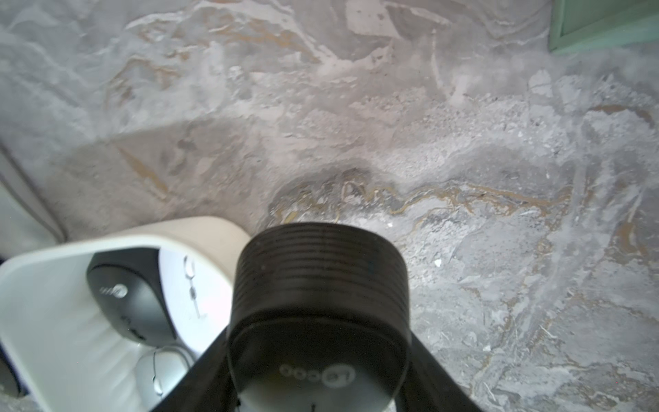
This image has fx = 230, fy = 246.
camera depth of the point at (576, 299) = 171 millimeters
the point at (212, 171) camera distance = 172 millimeters
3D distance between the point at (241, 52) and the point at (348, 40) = 69 millimeters
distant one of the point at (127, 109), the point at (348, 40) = The point at (127, 109)
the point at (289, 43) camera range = 146 millimeters
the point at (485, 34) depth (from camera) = 135 millimeters
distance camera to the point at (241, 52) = 150 millimeters
